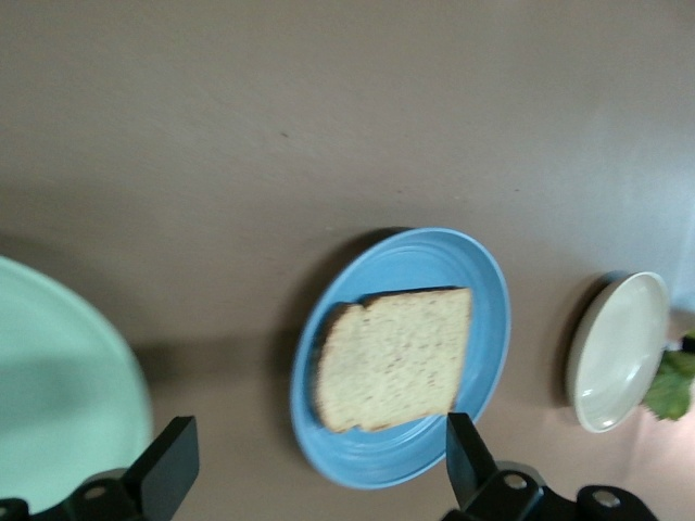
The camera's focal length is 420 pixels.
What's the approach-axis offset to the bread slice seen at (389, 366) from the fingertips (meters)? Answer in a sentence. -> In the gripper's forward direction, the gap from the tips to the bread slice seen at (389, 366) measures 0.141 m.
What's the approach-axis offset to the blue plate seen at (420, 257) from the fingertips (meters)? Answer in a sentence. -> In the gripper's forward direction, the gap from the tips to the blue plate seen at (420, 257) measures 0.155 m.
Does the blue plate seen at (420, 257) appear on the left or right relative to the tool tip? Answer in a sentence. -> The blue plate seen at (420, 257) is positioned to the gripper's right.
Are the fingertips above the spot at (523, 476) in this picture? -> Yes.
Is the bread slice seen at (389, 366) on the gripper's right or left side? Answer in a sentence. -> The side of the gripper that the bread slice seen at (389, 366) is on is the right.
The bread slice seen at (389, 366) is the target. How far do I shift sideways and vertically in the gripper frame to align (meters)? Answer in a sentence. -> The in-plane displacement from the gripper axis to the bread slice seen at (389, 366) amounts to 0.038 m right and 0.024 m down.
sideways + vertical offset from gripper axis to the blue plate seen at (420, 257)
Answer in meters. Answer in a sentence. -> Aligning the claw with the blue plate seen at (420, 257) in gripper coordinates takes 0.062 m right and 0.054 m up.
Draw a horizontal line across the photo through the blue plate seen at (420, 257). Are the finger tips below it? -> Yes.
